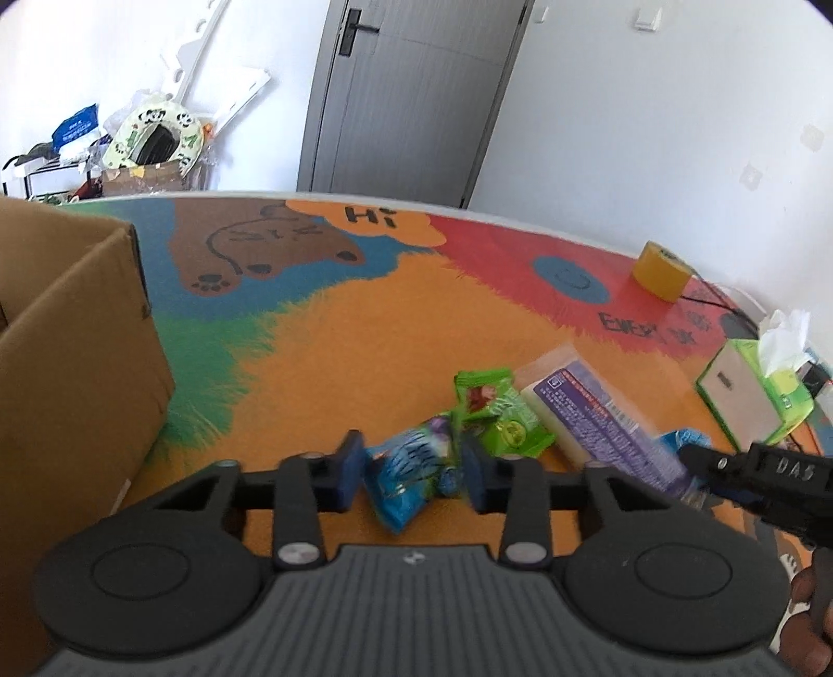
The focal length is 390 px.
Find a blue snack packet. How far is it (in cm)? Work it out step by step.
Pixel: (406, 485)
Edges: (369, 497), (446, 460)
Span in pixels = sqrt((446 - 369)**2 + (497 - 460)**2) = 85 px
True span ~ 3.4 cm
Distance from the camera = focal length * true span / span in pixels = 390 * 3.4 / 85 = 15.6 cm
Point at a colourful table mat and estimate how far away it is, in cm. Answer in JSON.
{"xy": [339, 354], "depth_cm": 21.7}
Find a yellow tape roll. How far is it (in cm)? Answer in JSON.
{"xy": [661, 271], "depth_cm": 40.8}
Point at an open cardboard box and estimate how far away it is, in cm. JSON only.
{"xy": [78, 339], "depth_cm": 7.8}
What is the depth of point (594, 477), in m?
0.088
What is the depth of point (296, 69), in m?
1.243
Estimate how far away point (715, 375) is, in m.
0.263
